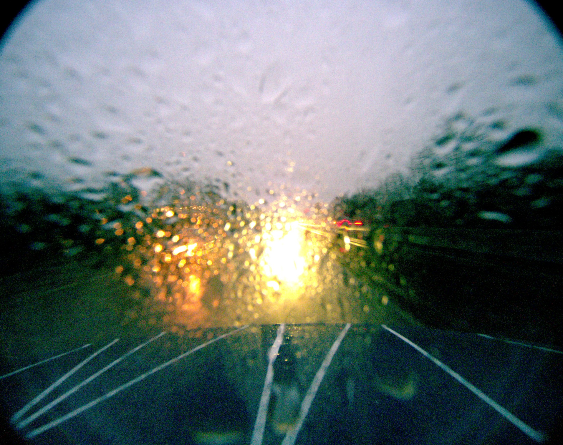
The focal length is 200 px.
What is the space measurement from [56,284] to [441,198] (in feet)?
136

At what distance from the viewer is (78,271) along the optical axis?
777 cm

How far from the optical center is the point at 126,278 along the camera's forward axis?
6.59 m

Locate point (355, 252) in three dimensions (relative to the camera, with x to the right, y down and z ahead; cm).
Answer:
(345, 132, 938)

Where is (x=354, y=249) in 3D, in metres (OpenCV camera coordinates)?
(3.76, 1.29, 10.36)

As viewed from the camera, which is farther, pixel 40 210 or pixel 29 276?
pixel 40 210

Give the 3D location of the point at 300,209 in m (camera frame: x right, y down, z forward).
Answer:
(1.80, -1.55, 20.03)

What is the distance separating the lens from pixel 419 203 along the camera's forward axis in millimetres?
34706

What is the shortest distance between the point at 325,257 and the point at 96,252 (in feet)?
51.8

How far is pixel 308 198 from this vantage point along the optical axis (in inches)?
779

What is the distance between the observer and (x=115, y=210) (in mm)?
15464

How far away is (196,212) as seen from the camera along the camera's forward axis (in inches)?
1493

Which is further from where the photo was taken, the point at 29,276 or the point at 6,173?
the point at 6,173

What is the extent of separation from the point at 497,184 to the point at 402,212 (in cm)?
1719

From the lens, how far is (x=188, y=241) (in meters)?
9.45

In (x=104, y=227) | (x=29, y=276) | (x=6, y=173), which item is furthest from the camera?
(x=104, y=227)

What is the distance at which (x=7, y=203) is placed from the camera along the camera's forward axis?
1169cm

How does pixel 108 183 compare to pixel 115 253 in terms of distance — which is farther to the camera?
pixel 108 183

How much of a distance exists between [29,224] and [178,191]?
29.4m

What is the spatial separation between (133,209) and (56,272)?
26.6 ft

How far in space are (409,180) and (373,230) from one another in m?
31.8

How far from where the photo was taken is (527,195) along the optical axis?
16.6 metres

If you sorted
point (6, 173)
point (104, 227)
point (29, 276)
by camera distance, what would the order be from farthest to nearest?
point (104, 227), point (6, 173), point (29, 276)
